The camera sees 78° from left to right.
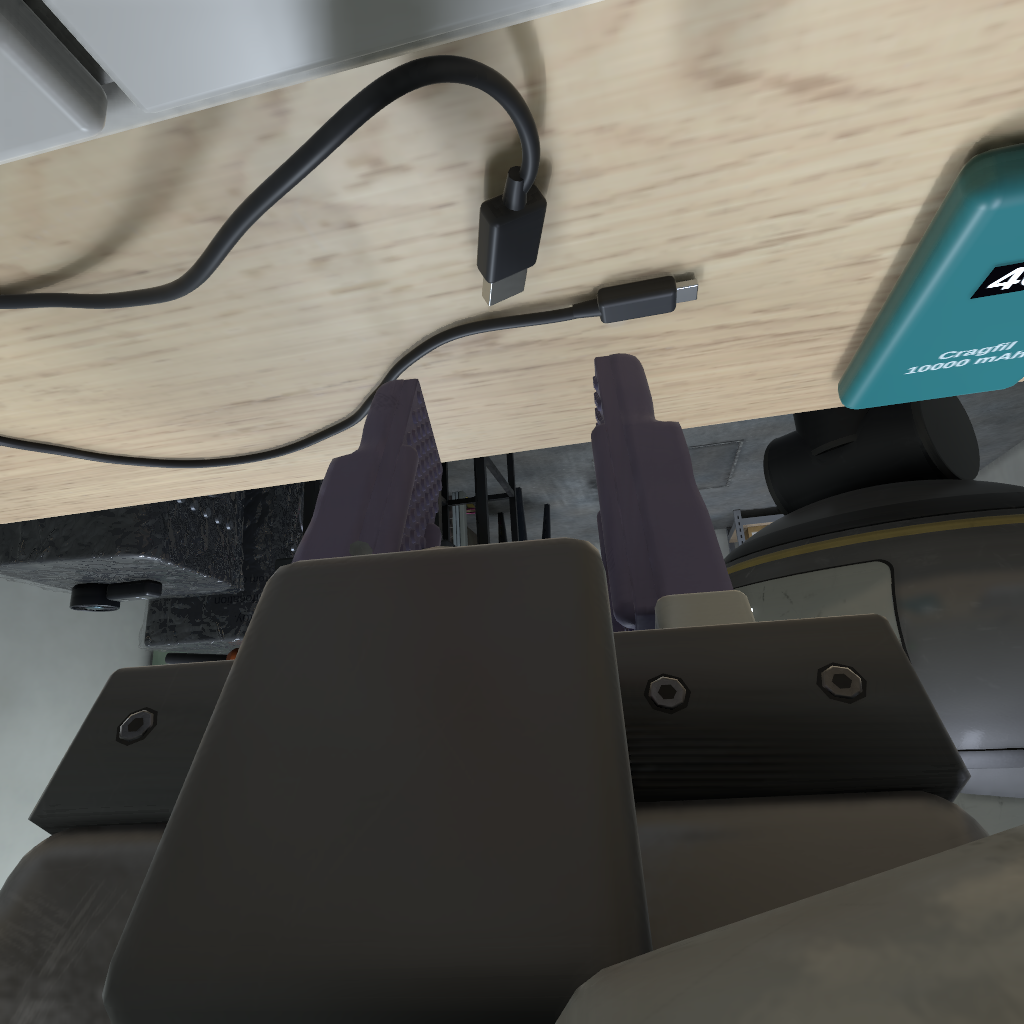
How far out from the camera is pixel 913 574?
38.0cm

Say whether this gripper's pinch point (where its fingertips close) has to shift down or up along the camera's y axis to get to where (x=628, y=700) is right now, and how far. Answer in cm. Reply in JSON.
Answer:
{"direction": "down", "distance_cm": 4.4}

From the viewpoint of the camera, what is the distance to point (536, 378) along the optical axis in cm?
25.1

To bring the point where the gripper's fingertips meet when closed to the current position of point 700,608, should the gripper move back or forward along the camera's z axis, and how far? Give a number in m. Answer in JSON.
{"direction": "back", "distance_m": 0.071}

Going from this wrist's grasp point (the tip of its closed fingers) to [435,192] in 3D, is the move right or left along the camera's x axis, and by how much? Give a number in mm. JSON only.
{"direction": "left", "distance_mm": 19}

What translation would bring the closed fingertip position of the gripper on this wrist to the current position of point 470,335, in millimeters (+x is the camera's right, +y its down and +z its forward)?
(-15, -37, 63)

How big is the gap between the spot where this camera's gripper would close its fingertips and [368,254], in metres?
0.066

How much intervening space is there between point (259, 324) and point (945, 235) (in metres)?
0.200

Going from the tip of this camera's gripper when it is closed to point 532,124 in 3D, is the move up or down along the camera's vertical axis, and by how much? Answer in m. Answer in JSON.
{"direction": "up", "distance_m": 0.056}

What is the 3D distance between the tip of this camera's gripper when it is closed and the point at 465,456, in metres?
0.171

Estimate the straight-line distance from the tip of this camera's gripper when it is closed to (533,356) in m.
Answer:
0.086

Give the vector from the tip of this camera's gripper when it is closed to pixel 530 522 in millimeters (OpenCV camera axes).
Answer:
(108, 85, 3570)

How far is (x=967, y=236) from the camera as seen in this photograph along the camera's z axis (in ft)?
0.531

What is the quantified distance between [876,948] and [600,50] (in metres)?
0.149

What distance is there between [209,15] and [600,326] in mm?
156

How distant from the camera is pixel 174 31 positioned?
81 millimetres

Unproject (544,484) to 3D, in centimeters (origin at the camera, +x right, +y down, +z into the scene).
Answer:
(15.8, -13.4, 308.5)

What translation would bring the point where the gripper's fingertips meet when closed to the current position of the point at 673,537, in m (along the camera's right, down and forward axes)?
(0.025, 0.027, -0.059)

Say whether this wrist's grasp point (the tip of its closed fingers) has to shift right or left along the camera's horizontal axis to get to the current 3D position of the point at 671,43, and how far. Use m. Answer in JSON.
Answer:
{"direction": "right", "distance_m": 0.031}

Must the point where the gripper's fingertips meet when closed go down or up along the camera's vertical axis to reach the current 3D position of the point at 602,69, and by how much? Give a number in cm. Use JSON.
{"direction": "up", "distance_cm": 6.6}
